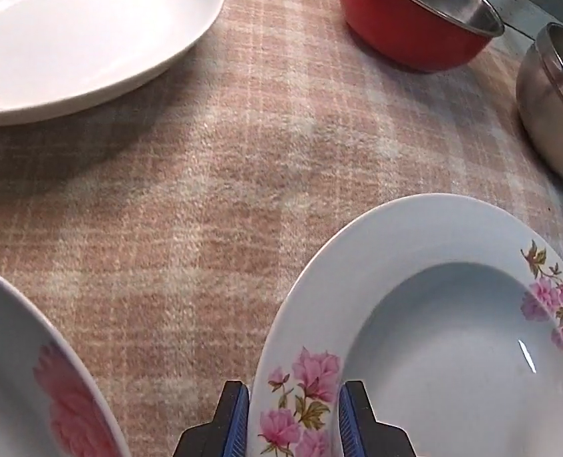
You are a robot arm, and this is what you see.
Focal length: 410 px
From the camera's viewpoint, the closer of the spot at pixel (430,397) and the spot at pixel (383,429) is the spot at pixel (383,429).
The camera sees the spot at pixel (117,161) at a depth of 0.160 m.
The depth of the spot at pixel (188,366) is 0.135 m.
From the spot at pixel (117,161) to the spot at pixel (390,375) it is 0.141 m.
